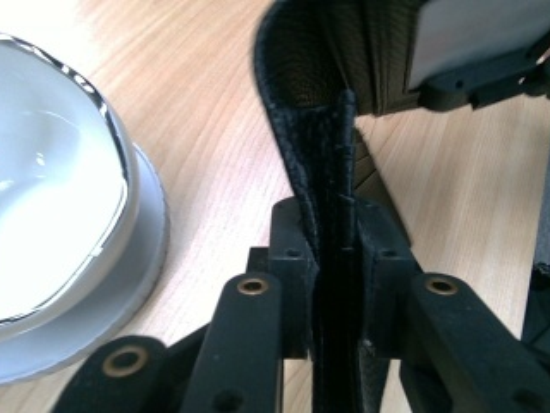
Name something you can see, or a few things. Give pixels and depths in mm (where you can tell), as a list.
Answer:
- pouch (313, 136)
- white saucer (129, 284): 214 mm

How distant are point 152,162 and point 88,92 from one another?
0.09 meters

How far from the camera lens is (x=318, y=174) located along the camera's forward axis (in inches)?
3.51

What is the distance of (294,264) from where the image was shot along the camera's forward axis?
78mm

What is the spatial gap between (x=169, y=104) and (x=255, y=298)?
9.73 inches

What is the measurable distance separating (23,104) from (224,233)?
5.12 inches

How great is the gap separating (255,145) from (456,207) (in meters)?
0.15

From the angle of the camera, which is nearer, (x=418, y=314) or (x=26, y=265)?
(x=418, y=314)

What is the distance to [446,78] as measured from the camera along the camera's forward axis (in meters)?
0.13

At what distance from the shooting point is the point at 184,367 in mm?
65

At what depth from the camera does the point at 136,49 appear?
0.30 metres

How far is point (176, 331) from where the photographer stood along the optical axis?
217mm

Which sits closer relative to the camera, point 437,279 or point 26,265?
point 437,279

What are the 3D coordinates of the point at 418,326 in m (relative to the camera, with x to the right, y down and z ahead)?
(0.026, 0.021, 0.065)

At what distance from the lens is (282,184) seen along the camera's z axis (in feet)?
0.87

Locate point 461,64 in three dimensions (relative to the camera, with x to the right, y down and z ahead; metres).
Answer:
(0.067, -0.051, 0.131)

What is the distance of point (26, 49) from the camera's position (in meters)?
0.17

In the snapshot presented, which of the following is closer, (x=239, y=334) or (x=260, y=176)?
(x=239, y=334)
